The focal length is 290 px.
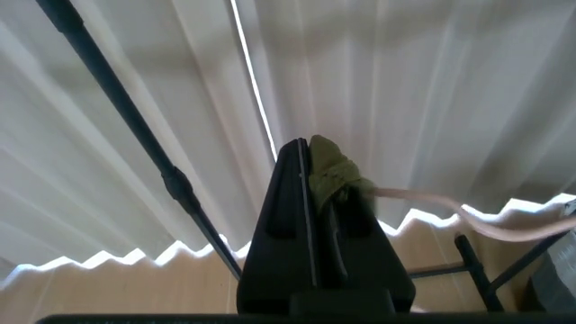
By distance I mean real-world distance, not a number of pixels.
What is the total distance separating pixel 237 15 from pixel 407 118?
468 mm

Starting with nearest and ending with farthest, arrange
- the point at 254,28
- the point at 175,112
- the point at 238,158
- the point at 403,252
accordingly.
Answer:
the point at 254,28 < the point at 175,112 < the point at 238,158 < the point at 403,252

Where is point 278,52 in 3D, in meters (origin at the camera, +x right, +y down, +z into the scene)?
(-0.005, -0.215, 0.577)

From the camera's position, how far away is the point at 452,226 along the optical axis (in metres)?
1.114

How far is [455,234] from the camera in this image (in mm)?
1094

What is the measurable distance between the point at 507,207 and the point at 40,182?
5.084 feet

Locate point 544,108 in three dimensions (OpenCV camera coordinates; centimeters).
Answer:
(65.0, -13.1, 70.9)

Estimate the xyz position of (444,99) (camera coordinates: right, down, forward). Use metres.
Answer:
(0.390, -0.149, 0.693)

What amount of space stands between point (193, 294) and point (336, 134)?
0.822m

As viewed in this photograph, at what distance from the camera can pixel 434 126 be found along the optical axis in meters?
0.755

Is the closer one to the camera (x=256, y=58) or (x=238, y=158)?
(x=256, y=58)

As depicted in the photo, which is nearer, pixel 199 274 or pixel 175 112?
pixel 175 112

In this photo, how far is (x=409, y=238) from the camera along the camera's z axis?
1.114 m

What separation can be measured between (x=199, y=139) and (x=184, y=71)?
0.181 m

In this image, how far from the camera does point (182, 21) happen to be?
0.544 meters

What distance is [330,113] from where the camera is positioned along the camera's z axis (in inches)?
27.78

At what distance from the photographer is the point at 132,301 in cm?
112.3

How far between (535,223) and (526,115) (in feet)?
1.849

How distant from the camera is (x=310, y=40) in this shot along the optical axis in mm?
574

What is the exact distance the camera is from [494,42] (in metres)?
0.591

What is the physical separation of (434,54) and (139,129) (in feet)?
1.876

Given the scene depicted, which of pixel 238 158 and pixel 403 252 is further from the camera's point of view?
pixel 403 252

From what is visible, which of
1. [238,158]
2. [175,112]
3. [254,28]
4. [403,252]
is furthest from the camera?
[403,252]
